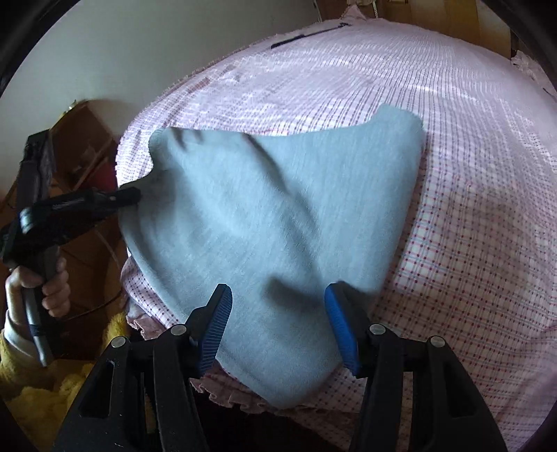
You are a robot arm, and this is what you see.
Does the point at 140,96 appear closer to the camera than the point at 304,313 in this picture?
no
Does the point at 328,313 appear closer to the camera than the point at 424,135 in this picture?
yes
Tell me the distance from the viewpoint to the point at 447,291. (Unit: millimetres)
About 96 mm from the camera.
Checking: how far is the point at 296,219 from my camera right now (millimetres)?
It's about 128 mm away.
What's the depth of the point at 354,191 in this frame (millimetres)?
It's about 122 mm away.
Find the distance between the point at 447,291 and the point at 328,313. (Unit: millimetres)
The distance is about 77 mm.
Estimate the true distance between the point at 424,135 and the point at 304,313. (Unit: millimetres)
The distance is about 167 mm.
